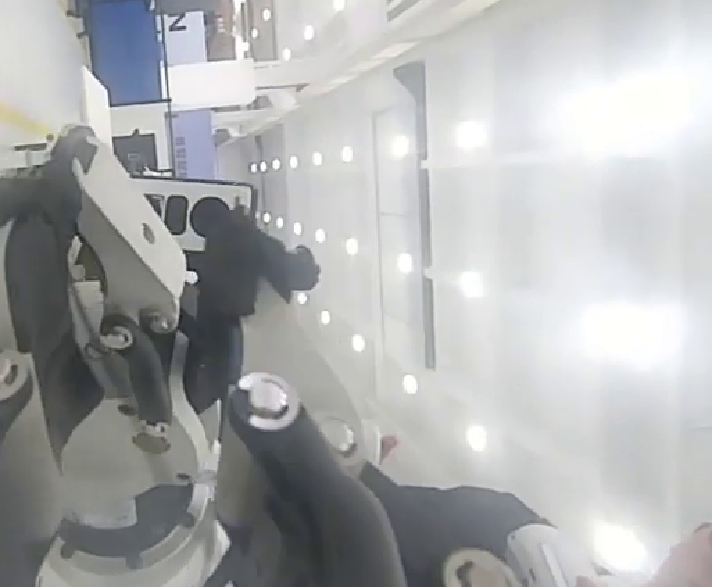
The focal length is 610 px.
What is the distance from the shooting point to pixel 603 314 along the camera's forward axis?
5.351 meters

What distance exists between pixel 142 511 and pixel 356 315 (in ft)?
23.668

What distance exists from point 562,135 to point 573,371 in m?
1.799

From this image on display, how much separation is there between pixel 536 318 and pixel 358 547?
5.839 metres

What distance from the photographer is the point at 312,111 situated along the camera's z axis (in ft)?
23.208

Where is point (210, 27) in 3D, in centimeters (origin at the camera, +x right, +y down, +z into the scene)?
(-143.7, -264.2, 581.9)

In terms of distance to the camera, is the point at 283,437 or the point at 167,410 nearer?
the point at 283,437

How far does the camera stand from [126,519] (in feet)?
0.684

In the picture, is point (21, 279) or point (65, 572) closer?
point (21, 279)

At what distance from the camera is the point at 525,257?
5802mm

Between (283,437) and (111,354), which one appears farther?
(111,354)

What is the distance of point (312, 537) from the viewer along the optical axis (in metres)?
0.079

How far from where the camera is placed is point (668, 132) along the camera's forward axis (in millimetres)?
4861

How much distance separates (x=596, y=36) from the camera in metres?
5.164

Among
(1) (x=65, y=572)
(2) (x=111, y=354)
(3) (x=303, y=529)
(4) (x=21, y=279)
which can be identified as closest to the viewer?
(3) (x=303, y=529)

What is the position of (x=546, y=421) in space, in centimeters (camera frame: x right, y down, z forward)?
(134.1, 98.8, 581.4)

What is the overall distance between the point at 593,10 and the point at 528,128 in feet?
3.031

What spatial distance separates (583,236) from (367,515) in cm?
554.9

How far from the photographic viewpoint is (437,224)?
651.5cm

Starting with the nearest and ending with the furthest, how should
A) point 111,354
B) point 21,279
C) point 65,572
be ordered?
point 21,279 < point 111,354 < point 65,572

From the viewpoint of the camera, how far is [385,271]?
7130 mm

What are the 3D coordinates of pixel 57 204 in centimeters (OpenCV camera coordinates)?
(-6.4, -1.9, 12.0)

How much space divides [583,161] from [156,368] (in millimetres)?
5498
